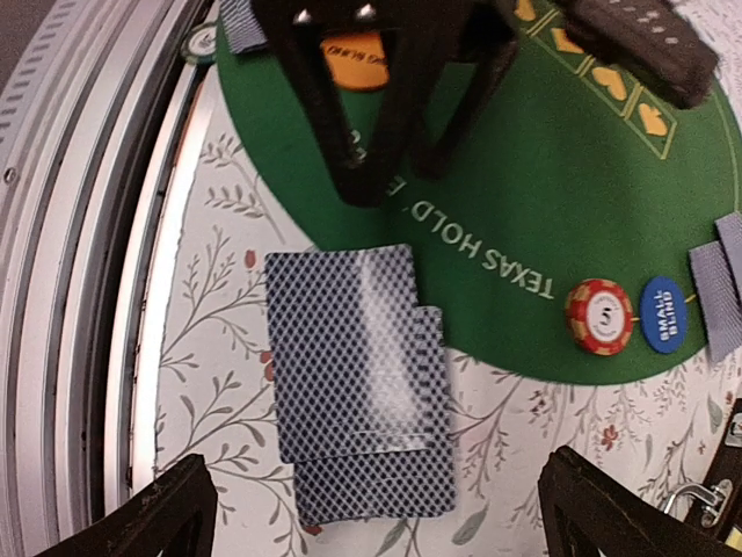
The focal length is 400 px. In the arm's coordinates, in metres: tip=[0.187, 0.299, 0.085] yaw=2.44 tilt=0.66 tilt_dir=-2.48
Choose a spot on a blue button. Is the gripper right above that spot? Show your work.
Blue button: pixel (663, 312)
Spot straight below the gripper: (355, 439)
Error right in the picture ≈ 0.192 m
Error up in the picture ≈ 0.047 m
Picture right, in the arm's axes = (cos(yaw), sin(yaw)) = (cos(2.44), sin(2.44)) = (-0.764, 0.645)
Picture up, in the arm's axes = (-sin(yaw), cos(yaw)) = (-0.645, -0.764)
Move = error right × picture right + error up × picture up = 0.192 × (-0.764, 0.645) + 0.047 × (-0.645, -0.764) = (-0.177, 0.088) m
New position = tip + move = (0.187, 0.299) + (-0.177, 0.088) = (0.010, 0.387) m
Distance to move = √((-0.177)² + 0.088²) = 0.198 m
Lined up (within 0.02 m)? 0.198 ≥ 0.02, so no
